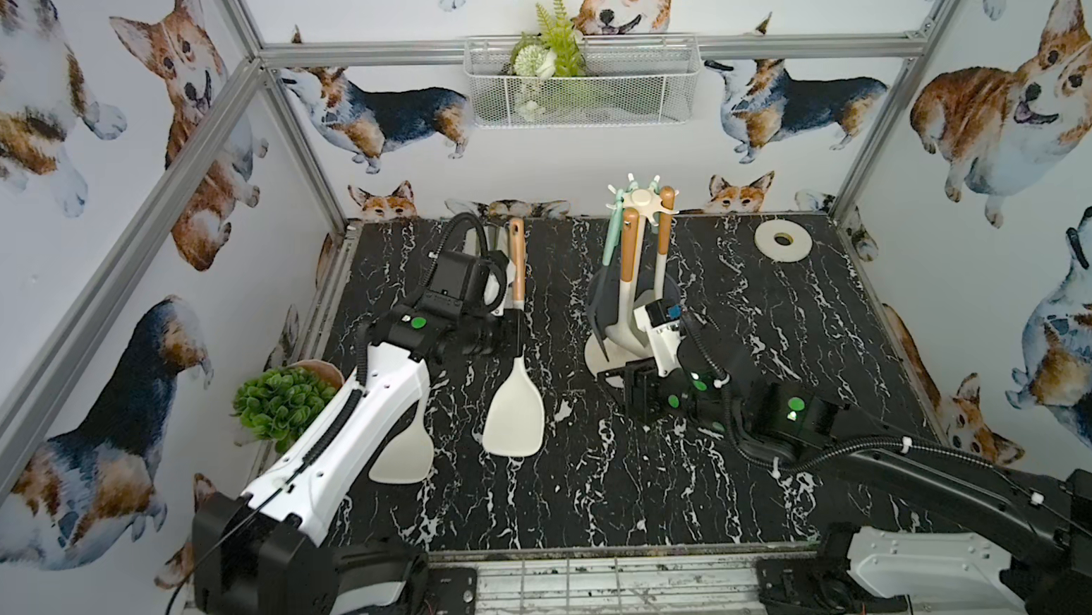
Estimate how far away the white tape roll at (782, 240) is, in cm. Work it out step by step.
Edge pixels: (754, 240), (811, 240)
Real size ≈ 12.7 cm
Apparent size = 811 − 754 = 57 px
Focal length ≈ 530 px
Distance from the camera = focal length × real size / apparent size = 530 × 12.7 / 57 = 118.1 cm
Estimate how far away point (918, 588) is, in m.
0.575
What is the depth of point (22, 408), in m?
0.503
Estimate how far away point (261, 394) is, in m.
0.765
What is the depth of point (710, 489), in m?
0.855
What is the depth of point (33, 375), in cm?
52.3
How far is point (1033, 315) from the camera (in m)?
0.774
